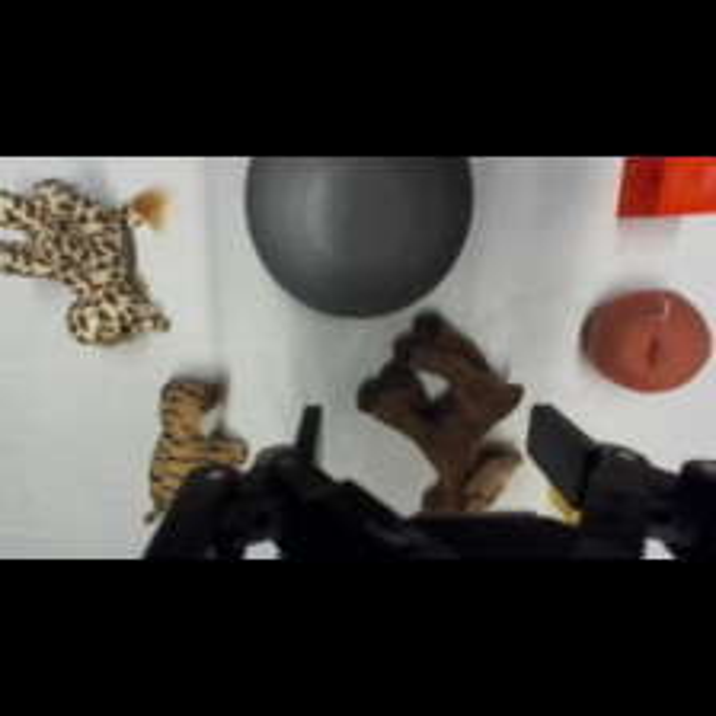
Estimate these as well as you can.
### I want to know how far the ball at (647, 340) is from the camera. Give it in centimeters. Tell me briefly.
Roughly 33cm from the viewpoint.

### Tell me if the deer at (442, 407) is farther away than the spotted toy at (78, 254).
yep

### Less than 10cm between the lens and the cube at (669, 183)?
nope

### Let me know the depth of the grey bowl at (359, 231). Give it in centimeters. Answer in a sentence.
It's roughly 36cm from the lens.

